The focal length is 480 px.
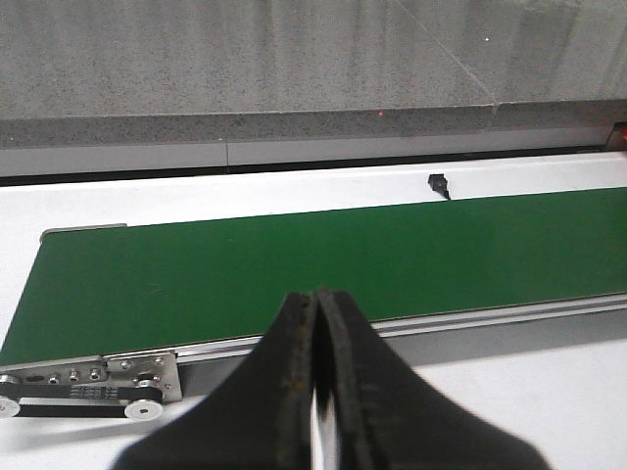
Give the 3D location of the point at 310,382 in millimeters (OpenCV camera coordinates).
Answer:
(-1, 29, 84)

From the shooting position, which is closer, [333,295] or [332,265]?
[333,295]

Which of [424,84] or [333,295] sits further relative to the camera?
[424,84]

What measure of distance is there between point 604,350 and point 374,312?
24.2 cm

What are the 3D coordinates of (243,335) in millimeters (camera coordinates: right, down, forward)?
(-57, 98, 384)

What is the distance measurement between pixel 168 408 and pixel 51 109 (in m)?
0.404

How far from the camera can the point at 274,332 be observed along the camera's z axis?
0.304 feet

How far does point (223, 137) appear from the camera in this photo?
0.639 metres

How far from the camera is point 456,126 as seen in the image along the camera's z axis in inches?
27.01

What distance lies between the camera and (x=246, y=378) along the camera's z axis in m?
0.076

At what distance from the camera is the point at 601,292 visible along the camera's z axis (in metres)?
0.429

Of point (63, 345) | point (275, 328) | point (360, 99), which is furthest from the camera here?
point (360, 99)

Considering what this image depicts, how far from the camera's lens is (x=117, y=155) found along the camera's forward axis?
63.9 cm

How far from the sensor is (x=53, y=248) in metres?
0.451

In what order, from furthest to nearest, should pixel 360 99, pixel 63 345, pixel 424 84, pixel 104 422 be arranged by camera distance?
pixel 424 84, pixel 360 99, pixel 104 422, pixel 63 345

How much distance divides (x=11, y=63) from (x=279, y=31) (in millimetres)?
424

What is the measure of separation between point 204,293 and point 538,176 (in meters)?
0.521

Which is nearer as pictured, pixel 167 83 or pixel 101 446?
pixel 101 446

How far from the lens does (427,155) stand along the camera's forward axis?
71.9 centimetres

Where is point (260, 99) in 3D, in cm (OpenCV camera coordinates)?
(-7.3, -15.4, 64.9)

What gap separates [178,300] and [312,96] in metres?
0.364

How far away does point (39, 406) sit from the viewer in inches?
13.97

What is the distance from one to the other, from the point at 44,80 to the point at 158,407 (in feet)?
1.655
